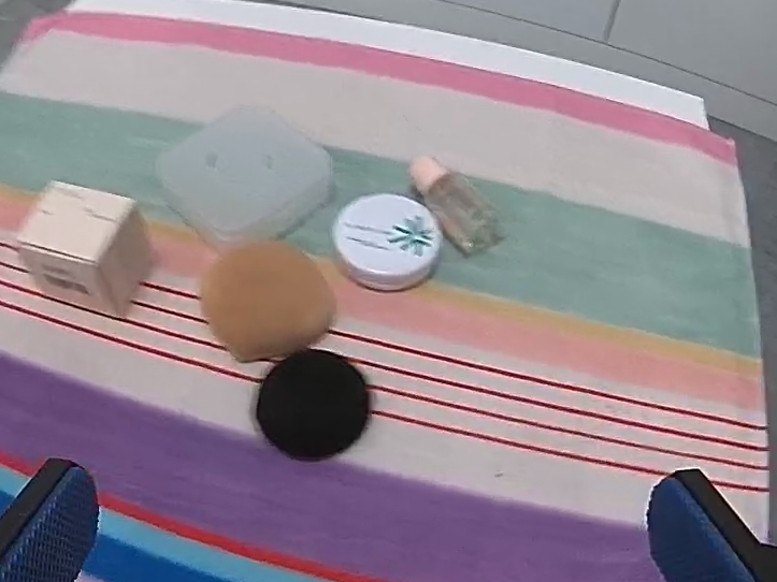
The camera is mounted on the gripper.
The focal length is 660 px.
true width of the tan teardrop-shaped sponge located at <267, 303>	6 centimeters
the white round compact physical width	6 centimeters
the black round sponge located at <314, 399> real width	5 centimeters
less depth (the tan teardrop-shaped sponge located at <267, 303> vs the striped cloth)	the striped cloth
